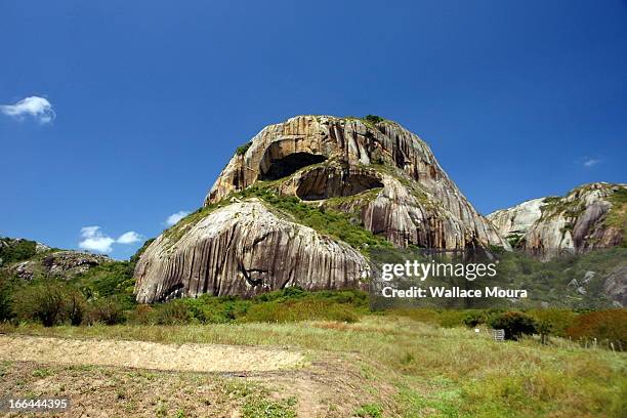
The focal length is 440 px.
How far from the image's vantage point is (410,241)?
77250 mm

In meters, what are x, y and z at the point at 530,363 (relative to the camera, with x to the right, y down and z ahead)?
(7.54, 5.36, 15.28)

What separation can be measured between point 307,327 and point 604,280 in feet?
66.4

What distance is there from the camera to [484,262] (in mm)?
28953

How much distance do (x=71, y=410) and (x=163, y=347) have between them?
369 inches

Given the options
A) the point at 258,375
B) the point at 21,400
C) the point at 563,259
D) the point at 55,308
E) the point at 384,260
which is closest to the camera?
the point at 21,400

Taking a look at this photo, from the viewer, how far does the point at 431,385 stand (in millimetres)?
14484

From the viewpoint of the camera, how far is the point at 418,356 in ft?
61.1

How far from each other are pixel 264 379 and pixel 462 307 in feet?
86.5

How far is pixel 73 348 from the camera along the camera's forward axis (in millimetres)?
17766

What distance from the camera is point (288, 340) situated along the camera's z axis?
20.8 meters

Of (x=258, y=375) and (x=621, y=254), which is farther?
(x=621, y=254)

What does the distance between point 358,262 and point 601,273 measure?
31.4m

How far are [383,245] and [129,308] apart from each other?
130ft

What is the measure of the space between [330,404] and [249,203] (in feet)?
186

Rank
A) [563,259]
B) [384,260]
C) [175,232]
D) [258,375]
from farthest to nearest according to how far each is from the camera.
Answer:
[175,232], [384,260], [563,259], [258,375]

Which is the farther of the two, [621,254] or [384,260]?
[384,260]

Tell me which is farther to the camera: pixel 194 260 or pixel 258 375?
pixel 194 260

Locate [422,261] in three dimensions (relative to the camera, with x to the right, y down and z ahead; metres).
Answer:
(10.52, 5.09, 42.38)

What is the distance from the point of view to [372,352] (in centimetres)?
1862

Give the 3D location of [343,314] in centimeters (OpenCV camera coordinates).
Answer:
(251, 872, 3647)

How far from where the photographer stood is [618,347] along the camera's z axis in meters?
20.5

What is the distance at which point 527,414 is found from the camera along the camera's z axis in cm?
1033
